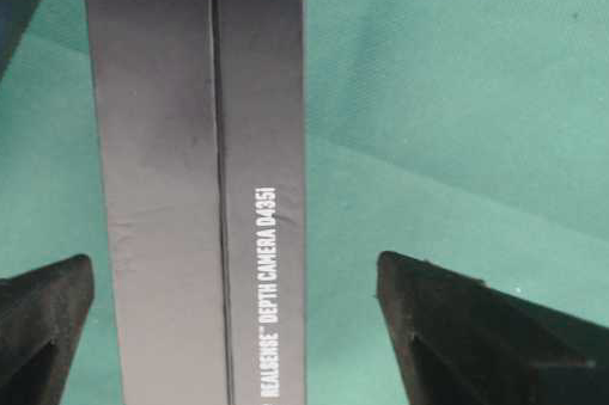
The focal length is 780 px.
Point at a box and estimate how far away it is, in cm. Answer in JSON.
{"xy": [198, 23], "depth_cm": 18.6}
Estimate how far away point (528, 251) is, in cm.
29.4
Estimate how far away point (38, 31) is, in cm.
27.6
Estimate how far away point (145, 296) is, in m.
0.211
